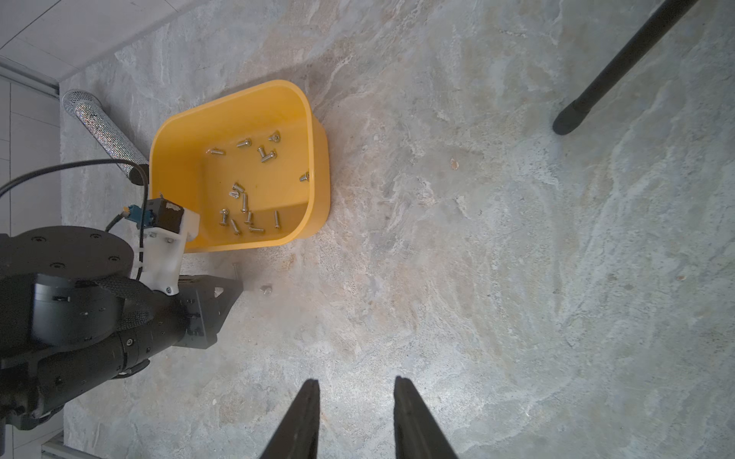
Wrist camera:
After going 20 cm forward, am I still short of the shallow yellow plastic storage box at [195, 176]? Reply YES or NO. YES
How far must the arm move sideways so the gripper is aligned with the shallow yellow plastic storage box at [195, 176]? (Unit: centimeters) 25.4 cm left
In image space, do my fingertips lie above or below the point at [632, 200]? below
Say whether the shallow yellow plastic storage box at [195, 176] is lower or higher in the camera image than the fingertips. higher
